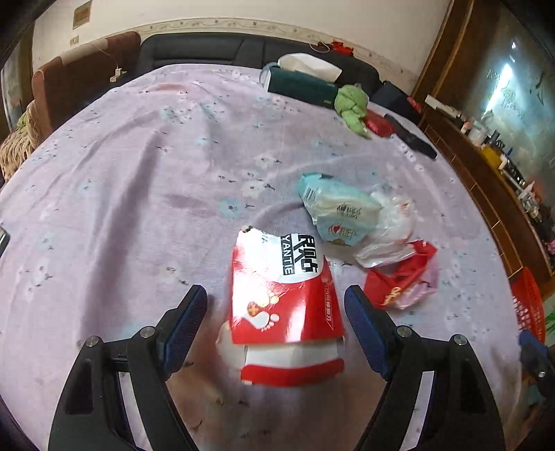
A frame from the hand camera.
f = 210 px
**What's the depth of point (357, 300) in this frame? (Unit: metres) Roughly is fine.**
roughly 0.10 m

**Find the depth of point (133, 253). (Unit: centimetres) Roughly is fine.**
roughly 13 cm

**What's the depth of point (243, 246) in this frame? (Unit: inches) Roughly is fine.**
roughly 5 in

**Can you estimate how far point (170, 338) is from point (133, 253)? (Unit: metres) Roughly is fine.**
roughly 0.09 m

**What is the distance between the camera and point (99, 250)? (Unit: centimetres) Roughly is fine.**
roughly 11 cm

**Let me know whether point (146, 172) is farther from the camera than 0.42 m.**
no

